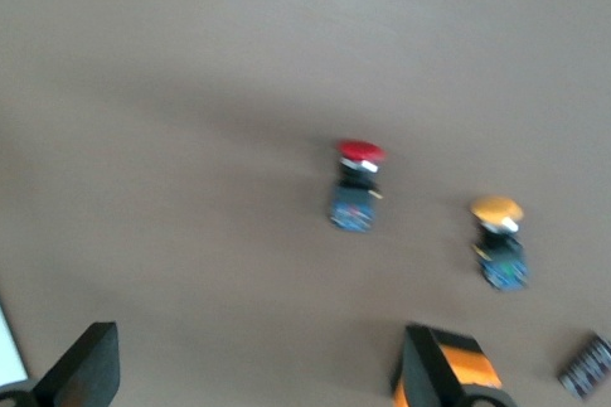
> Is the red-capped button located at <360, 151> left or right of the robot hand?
right
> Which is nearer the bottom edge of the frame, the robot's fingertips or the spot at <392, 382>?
the spot at <392, 382>
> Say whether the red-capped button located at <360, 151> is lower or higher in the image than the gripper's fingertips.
higher
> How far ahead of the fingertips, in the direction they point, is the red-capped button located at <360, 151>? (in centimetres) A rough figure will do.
27
